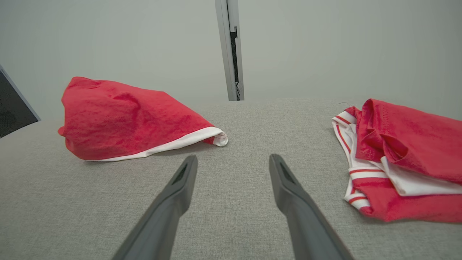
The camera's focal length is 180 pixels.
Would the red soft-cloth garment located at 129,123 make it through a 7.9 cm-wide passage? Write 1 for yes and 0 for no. 0
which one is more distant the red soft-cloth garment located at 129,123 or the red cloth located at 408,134 red soft-cloth garment
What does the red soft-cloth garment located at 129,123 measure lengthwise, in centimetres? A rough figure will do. 21
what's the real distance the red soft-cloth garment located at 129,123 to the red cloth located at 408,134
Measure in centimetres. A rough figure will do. 35
